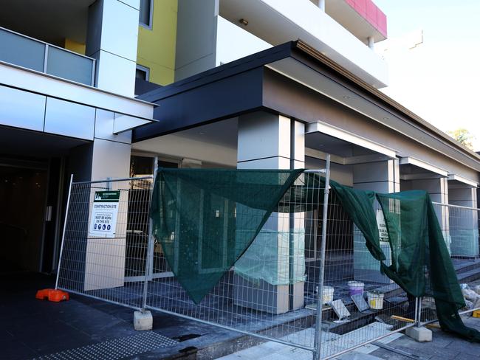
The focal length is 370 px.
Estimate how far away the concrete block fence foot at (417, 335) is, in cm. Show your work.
Edge pixels: (405, 334), (432, 334)
True size: about 40.0 cm
Apparent size = 432 - 405 = 27 px
Depth = focal length * true size / apparent size = 370 * 40.0 / 27 = 548.1 cm
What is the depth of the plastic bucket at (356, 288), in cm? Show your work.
Edge pixels: (347, 287), (364, 287)
True size: about 30.9 cm
Apparent size = 364 - 347 = 17 px
Depth = focal length * true size / apparent size = 370 * 30.9 / 17 = 672.5 cm
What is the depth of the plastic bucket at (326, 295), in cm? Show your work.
Edge pixels: (324, 285), (324, 304)
True size: about 31.3 cm
Apparent size = 304 - 285 = 19 px
Depth = focal length * true size / apparent size = 370 * 31.3 / 19 = 609.5 cm
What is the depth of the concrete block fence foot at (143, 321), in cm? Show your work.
Edge pixels: (142, 310), (142, 331)
True size: about 27.5 cm
Apparent size = 331 - 310 = 21 px
Depth = focal length * true size / apparent size = 370 * 27.5 / 21 = 484.5 cm
